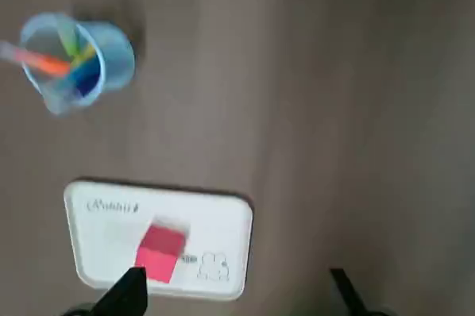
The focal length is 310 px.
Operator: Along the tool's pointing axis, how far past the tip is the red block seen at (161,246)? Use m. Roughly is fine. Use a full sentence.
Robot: For the fingertips to be even with the red block seen at (161,246), the arm must advance 0.31 m.
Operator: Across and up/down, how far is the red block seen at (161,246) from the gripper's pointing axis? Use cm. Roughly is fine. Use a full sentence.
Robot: The in-plane displacement from the gripper axis to the red block seen at (161,246) amounts to 14 cm left and 11 cm down.
